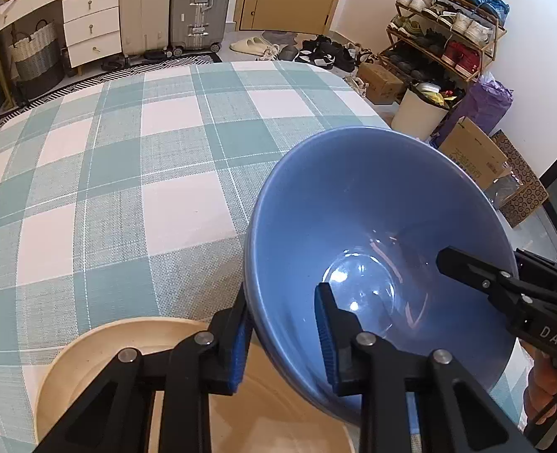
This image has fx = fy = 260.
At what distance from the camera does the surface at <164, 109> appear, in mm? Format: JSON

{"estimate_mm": 345}

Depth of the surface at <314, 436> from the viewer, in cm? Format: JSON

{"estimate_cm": 14.6}

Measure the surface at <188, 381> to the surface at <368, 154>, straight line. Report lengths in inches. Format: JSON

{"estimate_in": 7.6}

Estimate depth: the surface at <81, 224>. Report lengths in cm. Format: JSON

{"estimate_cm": 22.3}

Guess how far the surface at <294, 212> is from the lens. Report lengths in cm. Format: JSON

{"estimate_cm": 17.1}

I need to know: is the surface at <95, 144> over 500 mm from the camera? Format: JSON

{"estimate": false}

